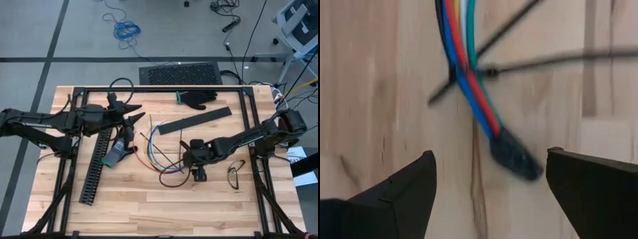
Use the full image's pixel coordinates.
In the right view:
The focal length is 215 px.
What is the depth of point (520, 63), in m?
0.137
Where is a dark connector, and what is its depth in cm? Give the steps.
Location: (513, 154)
Edges: (492, 137), (538, 178)
Apparent size = √((538 − 492)² + (178 − 137)²) = 62 px
Real size ≈ 3.9 cm
Depth = focal length × real size / apparent size = 215 × 3.9 / 62 = 13.5 cm
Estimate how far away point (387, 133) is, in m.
0.136
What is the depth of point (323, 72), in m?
0.134
